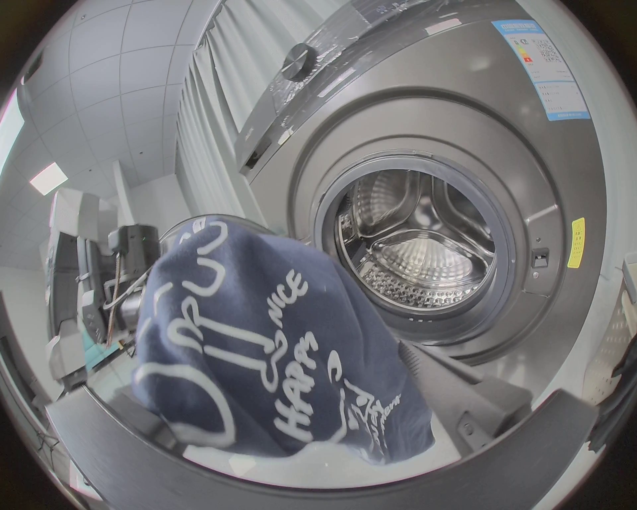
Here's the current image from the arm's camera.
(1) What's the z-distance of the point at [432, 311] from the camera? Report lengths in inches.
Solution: 12.2
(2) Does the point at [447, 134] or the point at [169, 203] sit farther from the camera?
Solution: point at [169, 203]
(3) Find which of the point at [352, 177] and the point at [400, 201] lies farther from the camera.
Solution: point at [400, 201]
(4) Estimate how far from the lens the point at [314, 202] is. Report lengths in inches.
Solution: 11.8
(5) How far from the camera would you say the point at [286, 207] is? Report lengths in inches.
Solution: 13.7
